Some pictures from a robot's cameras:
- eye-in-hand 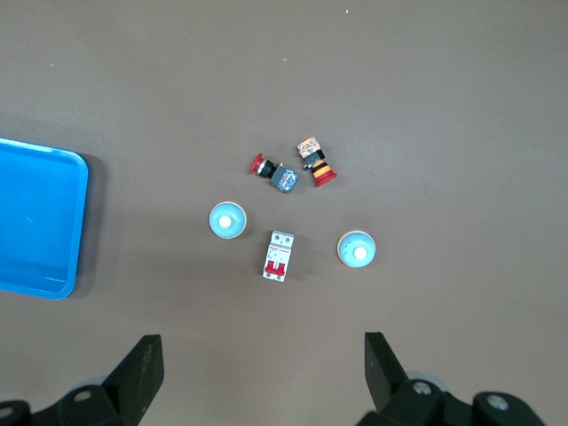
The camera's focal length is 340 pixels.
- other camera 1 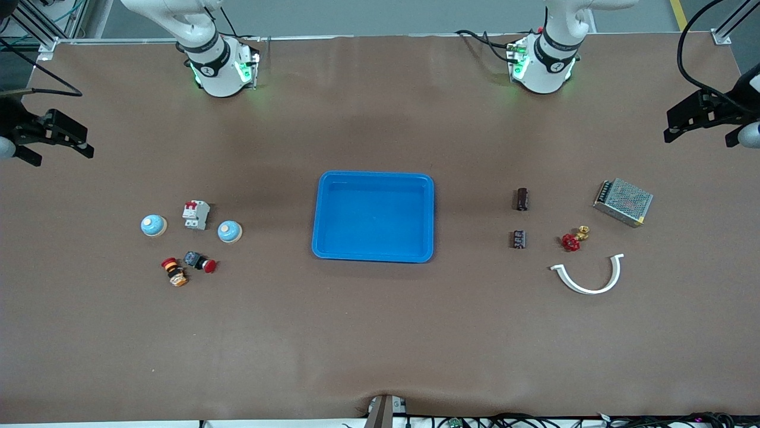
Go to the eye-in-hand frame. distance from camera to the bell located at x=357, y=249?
approx. 560 millimetres
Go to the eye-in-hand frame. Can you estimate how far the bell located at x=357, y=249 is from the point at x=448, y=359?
approx. 274 millimetres
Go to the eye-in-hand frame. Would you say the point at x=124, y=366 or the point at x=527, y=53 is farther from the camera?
the point at x=527, y=53
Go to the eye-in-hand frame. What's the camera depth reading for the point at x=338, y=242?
approx. 597 millimetres
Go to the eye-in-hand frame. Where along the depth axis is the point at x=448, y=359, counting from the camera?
approx. 611 millimetres
